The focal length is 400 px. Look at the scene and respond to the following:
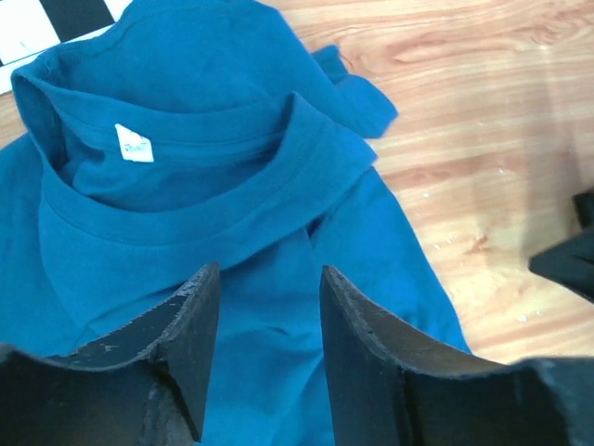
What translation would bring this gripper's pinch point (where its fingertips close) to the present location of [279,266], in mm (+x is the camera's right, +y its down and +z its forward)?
(0, 6, 85)

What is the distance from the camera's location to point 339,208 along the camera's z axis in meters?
0.283

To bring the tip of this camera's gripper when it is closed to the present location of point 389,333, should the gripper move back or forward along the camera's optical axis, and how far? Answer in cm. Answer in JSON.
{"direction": "back", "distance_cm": 5.9}

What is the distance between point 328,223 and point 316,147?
0.077 meters

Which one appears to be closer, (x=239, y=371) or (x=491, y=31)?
(x=239, y=371)

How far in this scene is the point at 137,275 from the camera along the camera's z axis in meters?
0.203

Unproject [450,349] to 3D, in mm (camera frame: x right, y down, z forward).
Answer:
(31, 26, 83)

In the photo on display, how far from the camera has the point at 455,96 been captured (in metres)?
0.319

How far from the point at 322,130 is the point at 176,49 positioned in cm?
8.8

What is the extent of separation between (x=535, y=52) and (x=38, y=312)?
16.24 inches

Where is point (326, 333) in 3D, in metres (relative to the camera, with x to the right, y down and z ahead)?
(0.010, 0.038, 0.138)

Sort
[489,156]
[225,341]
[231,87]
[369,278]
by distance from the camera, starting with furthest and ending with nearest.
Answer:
1. [489,156]
2. [369,278]
3. [225,341]
4. [231,87]

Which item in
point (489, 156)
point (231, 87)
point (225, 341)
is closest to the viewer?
point (231, 87)

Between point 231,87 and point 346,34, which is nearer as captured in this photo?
point 231,87

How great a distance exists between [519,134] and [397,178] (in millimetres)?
114

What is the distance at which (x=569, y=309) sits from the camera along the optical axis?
34.2cm

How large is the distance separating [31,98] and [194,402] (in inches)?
8.08

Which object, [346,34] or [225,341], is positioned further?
[346,34]

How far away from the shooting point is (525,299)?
0.332 metres

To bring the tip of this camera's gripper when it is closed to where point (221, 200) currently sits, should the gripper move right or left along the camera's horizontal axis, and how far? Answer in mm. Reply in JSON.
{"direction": "left", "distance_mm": 30}

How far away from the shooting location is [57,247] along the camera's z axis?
20.7 cm

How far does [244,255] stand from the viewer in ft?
0.714

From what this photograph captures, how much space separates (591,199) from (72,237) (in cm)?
38.3

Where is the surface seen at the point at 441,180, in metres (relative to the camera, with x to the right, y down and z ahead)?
(0.110, -0.032, 0.315)

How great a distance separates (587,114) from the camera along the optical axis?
0.349 metres

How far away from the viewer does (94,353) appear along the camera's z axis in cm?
6.9

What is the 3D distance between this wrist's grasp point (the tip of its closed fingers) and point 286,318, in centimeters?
7.1
